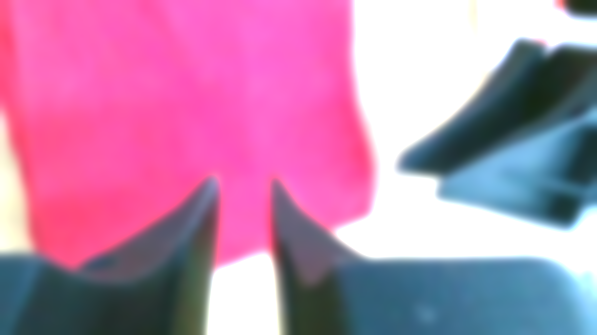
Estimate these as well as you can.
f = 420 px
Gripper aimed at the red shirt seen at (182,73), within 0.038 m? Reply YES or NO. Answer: NO
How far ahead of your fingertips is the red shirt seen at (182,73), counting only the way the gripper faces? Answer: 0.115 m
